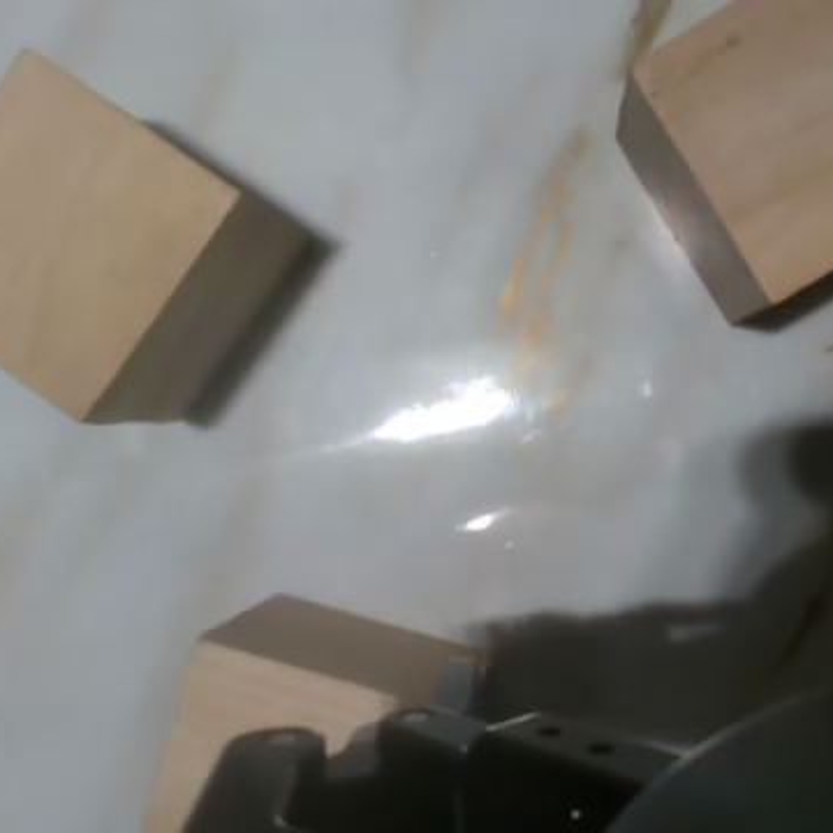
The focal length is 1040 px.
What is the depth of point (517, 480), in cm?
27.7
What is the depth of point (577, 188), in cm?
27.6
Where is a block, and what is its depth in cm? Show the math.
Location: (84, 253)
Opposite edges: (14, 375), (168, 144)
Size in the image = sqrt((168 - 14)^2 + (375 - 144)^2) = 278 px
Actual size: about 5.9 cm
Distance from the camera = focal length * actual size / size in the image = 1040 * 5.9 / 278 = 22.1 cm
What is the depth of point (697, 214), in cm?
23.3
